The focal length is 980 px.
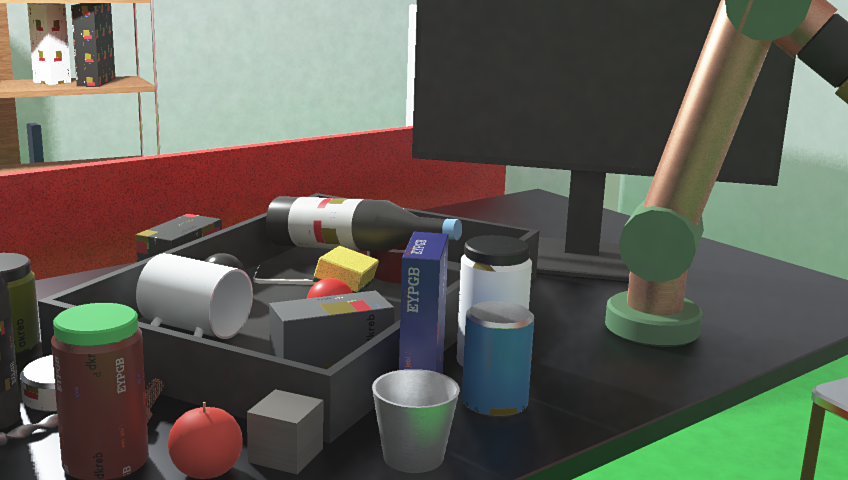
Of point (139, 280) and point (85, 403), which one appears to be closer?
point (85, 403)

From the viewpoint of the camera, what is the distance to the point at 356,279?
129.6 cm

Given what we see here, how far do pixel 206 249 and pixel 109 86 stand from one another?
140.0 cm

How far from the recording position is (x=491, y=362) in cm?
103.8

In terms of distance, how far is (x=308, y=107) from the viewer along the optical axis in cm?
495.4

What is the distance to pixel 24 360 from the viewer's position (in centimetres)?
115.8

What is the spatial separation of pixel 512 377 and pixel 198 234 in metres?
0.596

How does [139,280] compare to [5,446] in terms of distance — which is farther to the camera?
[139,280]

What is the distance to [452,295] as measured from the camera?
4.005ft

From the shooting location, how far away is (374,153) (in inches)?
74.58

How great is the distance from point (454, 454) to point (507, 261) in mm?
241

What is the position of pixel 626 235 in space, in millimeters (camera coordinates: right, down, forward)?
(258, -6, 1243)

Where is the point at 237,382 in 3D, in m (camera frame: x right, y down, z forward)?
(-0.197, 0.150, 1.030)

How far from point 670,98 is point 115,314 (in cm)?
92.4

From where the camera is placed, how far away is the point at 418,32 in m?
1.533

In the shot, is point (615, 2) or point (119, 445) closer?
point (119, 445)

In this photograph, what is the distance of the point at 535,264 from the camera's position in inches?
58.90
